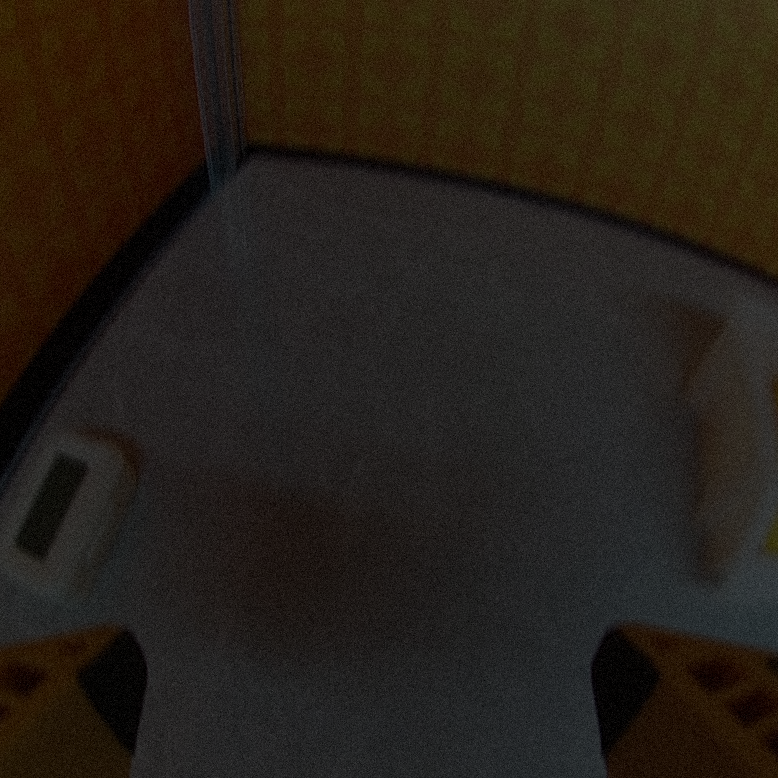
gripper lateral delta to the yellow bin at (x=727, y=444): 0.216 m right
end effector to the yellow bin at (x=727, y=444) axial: 0.126 m
